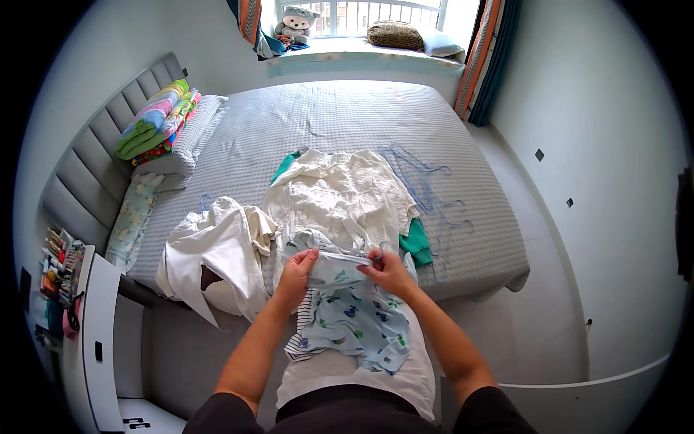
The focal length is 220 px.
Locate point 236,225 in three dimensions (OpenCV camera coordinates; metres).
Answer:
(-0.420, 0.000, 0.714)

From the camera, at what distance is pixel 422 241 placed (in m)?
0.70

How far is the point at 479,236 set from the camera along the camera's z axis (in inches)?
29.15

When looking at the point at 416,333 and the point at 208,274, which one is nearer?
the point at 416,333

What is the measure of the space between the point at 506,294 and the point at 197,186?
1722mm

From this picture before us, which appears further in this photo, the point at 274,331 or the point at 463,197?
the point at 463,197

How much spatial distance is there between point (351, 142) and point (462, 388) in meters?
0.99

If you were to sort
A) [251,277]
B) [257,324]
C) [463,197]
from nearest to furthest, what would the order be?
[257,324]
[251,277]
[463,197]

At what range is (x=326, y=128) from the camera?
103.8 cm

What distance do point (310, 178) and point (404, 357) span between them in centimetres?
66.6

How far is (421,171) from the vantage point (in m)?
0.89

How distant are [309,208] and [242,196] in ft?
1.06

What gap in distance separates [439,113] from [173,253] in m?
1.57

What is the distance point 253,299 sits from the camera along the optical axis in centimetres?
60.1

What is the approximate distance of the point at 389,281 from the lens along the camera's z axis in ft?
1.41

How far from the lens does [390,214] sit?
0.73 metres

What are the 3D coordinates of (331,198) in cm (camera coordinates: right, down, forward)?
(-8.1, -9.1, 75.8)

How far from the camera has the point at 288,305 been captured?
1.262 feet

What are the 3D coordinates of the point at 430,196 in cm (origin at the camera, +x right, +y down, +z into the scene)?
(29.3, -10.9, 81.9)

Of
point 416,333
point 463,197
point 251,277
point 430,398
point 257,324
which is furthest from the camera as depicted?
point 463,197

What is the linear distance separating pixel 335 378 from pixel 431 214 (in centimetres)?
62.3

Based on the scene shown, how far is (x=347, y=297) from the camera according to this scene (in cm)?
56.2

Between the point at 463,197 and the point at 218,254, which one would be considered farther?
the point at 463,197
